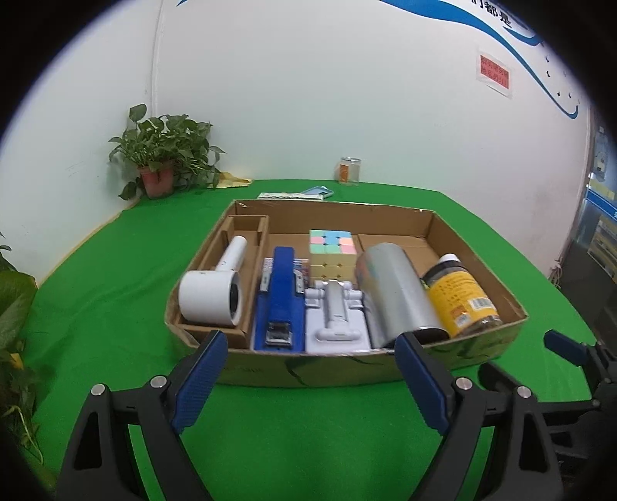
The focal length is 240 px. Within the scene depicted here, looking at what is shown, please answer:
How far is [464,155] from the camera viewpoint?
0.903 m

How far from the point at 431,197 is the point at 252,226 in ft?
2.734

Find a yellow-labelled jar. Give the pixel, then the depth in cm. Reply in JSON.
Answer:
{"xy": [459, 297], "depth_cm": 24.0}

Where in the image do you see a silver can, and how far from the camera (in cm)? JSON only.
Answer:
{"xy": [393, 293], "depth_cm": 24.8}

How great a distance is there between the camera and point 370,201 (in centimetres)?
77.3

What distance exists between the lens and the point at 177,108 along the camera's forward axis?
761 mm

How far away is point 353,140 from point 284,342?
0.931 m

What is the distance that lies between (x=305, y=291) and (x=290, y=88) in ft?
2.931

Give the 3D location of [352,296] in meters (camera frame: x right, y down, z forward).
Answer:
(0.051, 0.039, 0.285)

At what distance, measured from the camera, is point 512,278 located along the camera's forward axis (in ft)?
1.391

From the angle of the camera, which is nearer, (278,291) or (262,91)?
(278,291)

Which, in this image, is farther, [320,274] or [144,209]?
[144,209]

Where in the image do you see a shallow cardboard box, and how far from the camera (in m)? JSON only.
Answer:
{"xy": [339, 370], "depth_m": 0.211}

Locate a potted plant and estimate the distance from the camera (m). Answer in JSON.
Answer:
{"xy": [158, 170], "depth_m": 0.723}

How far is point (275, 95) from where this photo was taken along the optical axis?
0.781m

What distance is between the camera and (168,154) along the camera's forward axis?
0.694 m

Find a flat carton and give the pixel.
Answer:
[291, 195]

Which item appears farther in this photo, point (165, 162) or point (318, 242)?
point (165, 162)

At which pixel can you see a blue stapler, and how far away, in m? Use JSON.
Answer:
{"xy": [282, 293], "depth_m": 0.244}

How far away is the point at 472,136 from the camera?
843 millimetres

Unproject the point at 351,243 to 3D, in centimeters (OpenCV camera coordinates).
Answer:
(5.4, -2.7, 30.2)

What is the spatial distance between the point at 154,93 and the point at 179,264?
938mm

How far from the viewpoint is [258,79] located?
73.2 centimetres
